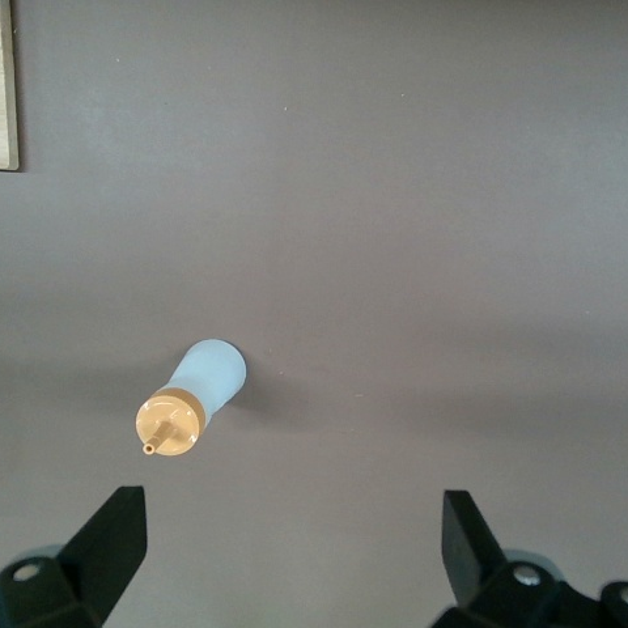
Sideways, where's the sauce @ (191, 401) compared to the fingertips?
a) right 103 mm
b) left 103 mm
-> b
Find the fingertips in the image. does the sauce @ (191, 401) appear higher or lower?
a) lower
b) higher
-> b
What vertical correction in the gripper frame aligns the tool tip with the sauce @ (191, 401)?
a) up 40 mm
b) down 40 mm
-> b
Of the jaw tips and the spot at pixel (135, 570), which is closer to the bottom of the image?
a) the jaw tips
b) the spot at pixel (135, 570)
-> b
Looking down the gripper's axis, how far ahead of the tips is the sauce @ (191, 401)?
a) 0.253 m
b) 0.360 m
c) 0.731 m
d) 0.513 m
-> a
